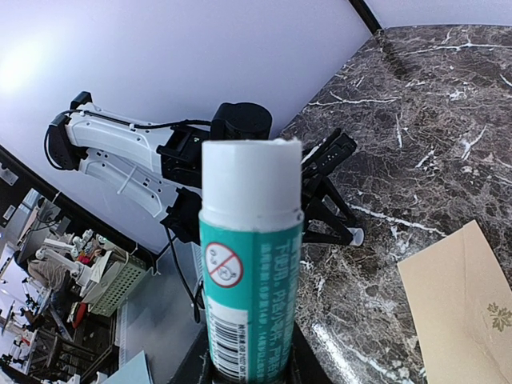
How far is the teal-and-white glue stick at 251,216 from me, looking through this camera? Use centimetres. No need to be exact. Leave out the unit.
5

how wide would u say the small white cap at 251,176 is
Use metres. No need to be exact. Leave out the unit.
0.02

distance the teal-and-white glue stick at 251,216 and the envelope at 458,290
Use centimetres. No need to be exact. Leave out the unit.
29

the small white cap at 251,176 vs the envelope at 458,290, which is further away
envelope

